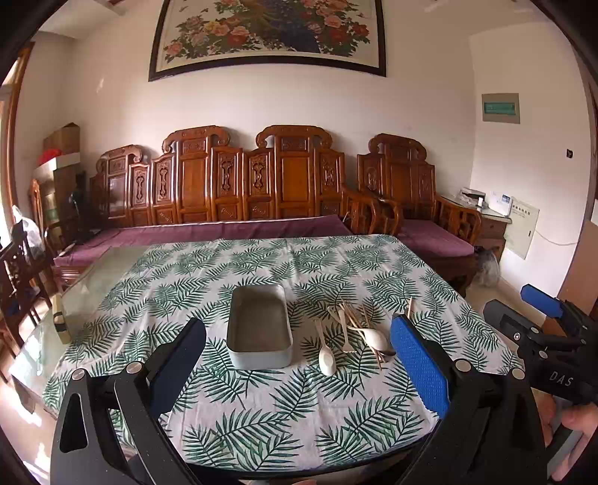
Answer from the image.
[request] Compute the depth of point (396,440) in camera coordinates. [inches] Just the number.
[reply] 9.7
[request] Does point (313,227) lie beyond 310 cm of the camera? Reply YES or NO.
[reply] NO
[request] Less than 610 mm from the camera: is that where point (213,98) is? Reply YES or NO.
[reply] NO
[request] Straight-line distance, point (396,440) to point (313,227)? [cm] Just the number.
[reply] 119.9
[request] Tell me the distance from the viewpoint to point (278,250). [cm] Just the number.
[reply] 83.3
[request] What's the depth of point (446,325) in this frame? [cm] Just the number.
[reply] 47.4
